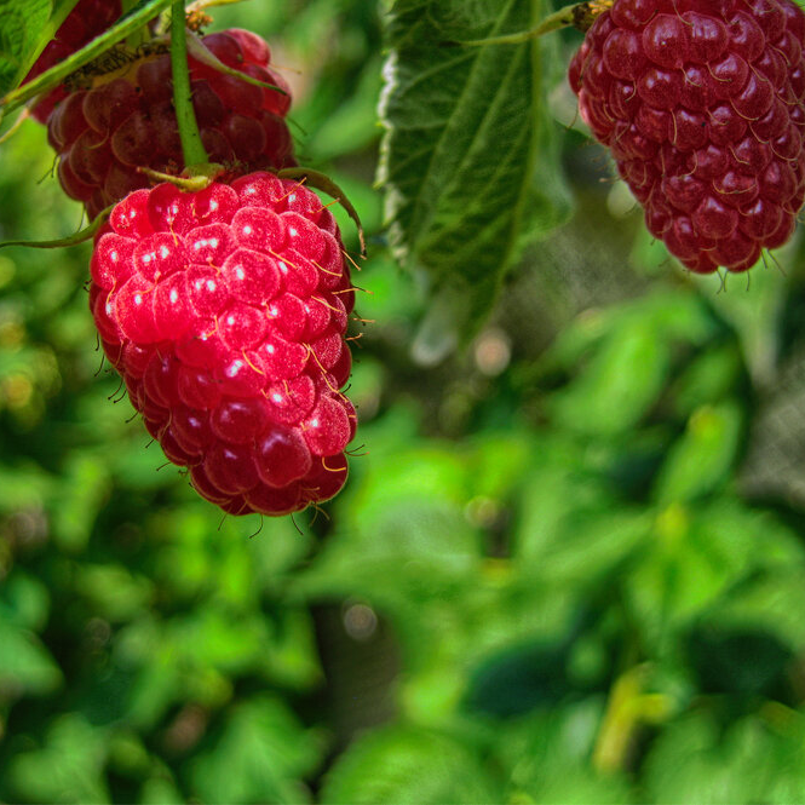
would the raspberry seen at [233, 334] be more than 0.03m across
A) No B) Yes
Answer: A)
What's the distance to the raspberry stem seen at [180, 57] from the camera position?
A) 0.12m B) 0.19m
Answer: A)
